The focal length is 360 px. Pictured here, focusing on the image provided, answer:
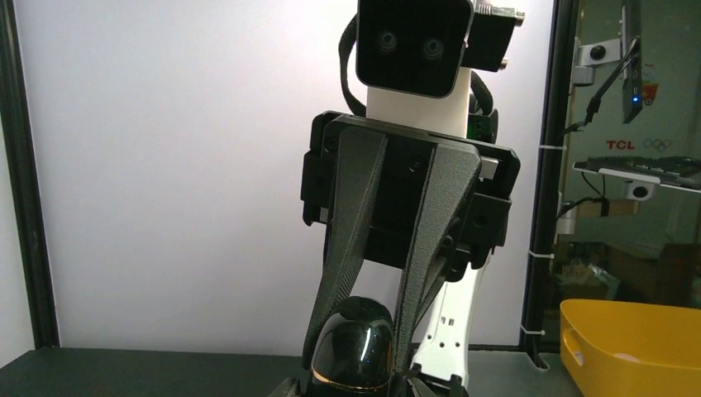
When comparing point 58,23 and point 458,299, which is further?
point 58,23

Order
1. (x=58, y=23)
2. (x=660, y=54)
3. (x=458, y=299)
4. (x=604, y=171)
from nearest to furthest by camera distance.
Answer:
1. (x=458, y=299)
2. (x=604, y=171)
3. (x=58, y=23)
4. (x=660, y=54)

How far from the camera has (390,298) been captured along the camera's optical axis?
71.9 centimetres

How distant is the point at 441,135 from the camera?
6.29 inches

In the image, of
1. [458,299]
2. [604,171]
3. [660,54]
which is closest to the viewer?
[458,299]

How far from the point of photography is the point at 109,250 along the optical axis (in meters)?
0.72

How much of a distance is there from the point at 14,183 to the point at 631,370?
3.587 feet

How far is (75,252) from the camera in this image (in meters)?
0.73

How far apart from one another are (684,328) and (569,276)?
2.28 metres

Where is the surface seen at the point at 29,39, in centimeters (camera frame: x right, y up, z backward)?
(-60.2, 30.1, -66.2)

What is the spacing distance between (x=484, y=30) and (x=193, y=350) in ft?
2.68

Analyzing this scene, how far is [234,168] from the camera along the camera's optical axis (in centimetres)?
69.0

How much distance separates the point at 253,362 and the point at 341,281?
0.66m

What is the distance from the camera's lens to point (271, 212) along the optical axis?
70.2 centimetres

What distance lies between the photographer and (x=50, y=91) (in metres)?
0.68

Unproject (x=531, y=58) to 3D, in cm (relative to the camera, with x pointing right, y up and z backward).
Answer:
(31.7, 25.4, -63.3)

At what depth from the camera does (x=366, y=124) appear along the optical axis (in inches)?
6.24

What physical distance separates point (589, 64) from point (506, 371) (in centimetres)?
56.1

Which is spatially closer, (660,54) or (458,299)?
(458,299)

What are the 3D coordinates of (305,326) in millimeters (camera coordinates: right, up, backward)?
(-99, -256, -737)

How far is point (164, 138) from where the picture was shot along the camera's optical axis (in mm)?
685

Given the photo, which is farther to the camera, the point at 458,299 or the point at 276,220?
the point at 276,220

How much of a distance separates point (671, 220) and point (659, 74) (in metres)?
0.98
